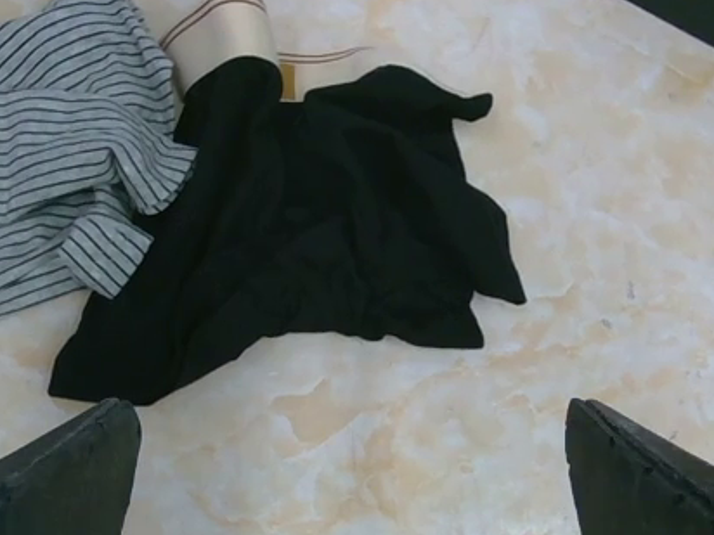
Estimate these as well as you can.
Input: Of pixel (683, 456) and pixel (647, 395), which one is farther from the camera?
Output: Pixel (647, 395).
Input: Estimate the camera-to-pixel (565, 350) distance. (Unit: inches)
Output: 15.7 inches.
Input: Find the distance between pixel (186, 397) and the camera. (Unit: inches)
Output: 14.0 inches.
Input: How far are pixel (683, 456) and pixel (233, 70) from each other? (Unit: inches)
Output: 11.4 inches.
